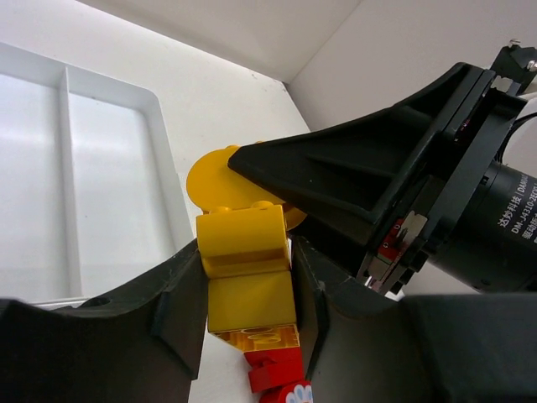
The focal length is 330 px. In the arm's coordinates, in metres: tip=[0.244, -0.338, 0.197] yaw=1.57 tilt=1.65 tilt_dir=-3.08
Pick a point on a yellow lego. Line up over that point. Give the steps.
Yellow lego: pixel (243, 243)
Where the gripper would land: (118, 361)
Error right in the picture: about -0.018 m, after correcting for the viewing angle (in raw pixels, the point is right of the landing spot)
Error up in the picture: about -0.022 m, after correcting for the viewing angle (in raw pixels, the point is above the landing spot)
Picture right, in the arm's axes = (cos(yaw), sin(yaw)) = (cos(1.57), sin(1.57)) = (0.001, 1.000)
Picture up, in the arm's axes = (-sin(yaw), cos(yaw)) = (-1.000, 0.001)
Move = error right * picture right + error up * picture up = -0.018 * (0.001, 1.000) + (-0.022) * (-1.000, 0.001) = (0.022, -0.018) m
Target = tip + move = (0.244, -0.338) + (0.022, -0.018) = (0.266, -0.356) m
Distance to move = sqrt(0.022^2 + (-0.018)^2) = 0.028 m
Lined up to begin with (within 0.02 m)? 0.028 >= 0.02, so no
